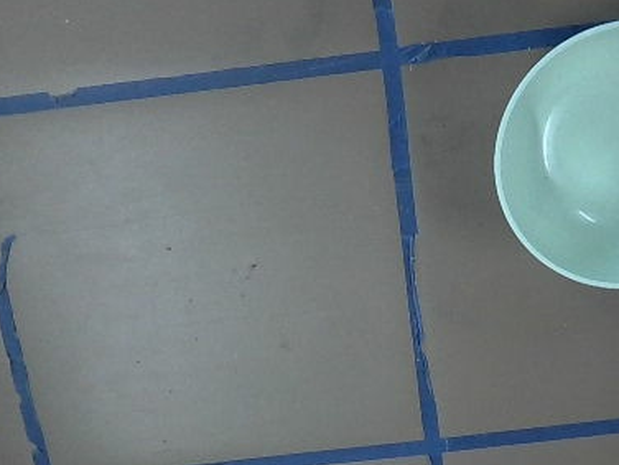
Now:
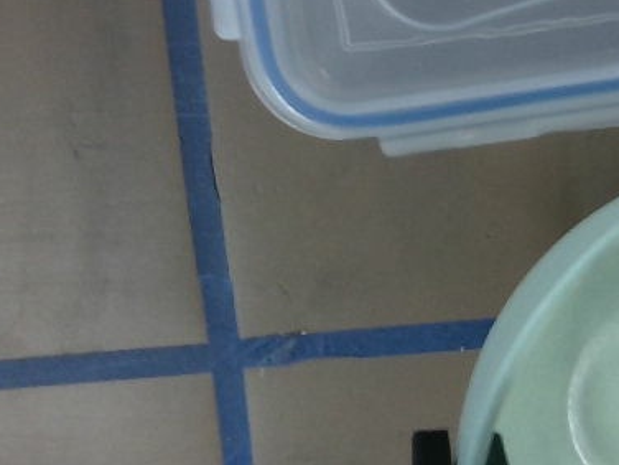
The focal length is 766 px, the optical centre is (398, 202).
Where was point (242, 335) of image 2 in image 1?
[399, 44]
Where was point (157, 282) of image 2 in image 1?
[349, 13]
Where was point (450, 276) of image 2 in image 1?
[521, 2]
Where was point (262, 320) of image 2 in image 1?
[411, 35]
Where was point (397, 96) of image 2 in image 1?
out of view
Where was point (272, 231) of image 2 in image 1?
out of view
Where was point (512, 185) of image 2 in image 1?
out of view
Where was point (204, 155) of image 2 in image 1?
out of view
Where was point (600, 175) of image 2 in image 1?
out of view
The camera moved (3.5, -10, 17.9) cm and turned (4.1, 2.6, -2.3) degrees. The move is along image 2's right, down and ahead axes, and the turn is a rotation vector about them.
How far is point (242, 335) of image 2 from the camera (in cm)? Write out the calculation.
Match in image 1: (399, 44)
Lens distortion: small
With the camera's turn undone = (399, 44) rotated by (-4.1, -2.6, 2.3) degrees = (370, 100)
Shift in y = 100 - 335 = -235 px
Pixels from centre = 100 - 202 = -102 px
Depth = (focal length * move down - pixels from centre * move ahead) / shift = (766 * (-10) - (-102) * 17.9) / (-235) = (-7660 - (-1825.8)) / (-235) = -5834.2 / (-235) = 24.8 cm
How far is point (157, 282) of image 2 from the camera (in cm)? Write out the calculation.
Match in image 1: (349, 13)
Lens distortion: small
With the camera's turn undone = (349, 13) rotated by (-4.1, -2.6, 2.3) degrees = (321, 67)
Shift in y = 67 - 282 = -215 px
Pixels from centre = 67 - 202 = -135 px
Depth = (focal length * move down - pixels from centre * move ahead) / shift = (766 * (-10) - (-135) * 17.9) / (-215) = (-7660 - (-2416.5)) / (-215) = -5243.5 / (-215) = 24.4 cm
